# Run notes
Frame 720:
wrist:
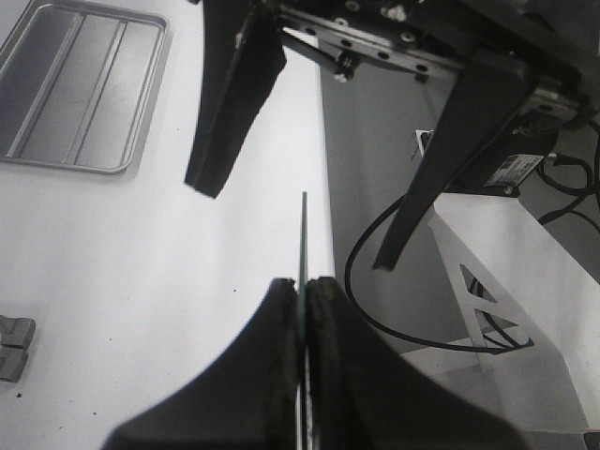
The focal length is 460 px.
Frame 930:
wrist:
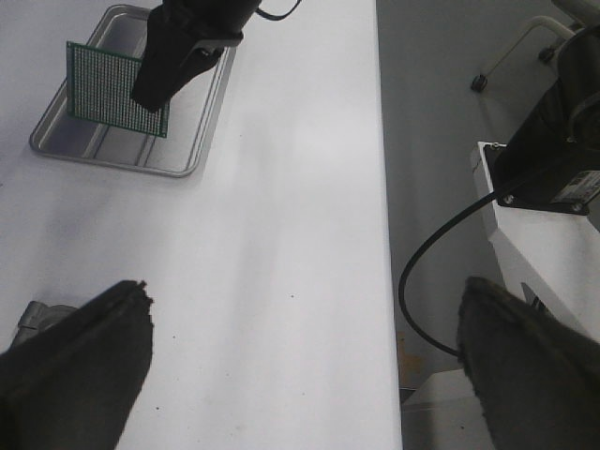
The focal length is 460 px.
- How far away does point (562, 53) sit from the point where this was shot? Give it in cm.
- 39.7 centimetres
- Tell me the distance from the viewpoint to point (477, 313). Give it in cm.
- 9.5 centimetres
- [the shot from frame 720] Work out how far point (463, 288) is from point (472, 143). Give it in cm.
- 39.7 centimetres
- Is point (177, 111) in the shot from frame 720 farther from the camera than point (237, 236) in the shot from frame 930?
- yes
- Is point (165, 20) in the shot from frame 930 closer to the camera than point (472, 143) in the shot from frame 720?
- no
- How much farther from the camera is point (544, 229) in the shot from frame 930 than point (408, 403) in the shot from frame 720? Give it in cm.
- 38.8 centimetres
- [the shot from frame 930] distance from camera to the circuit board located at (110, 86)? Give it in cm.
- 37.2 centimetres
